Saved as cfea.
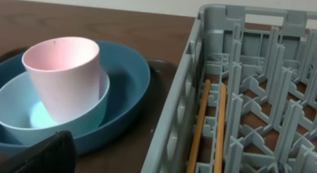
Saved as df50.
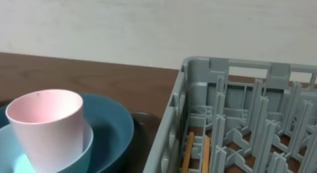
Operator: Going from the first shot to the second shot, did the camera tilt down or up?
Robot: up
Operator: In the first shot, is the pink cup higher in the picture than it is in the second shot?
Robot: yes
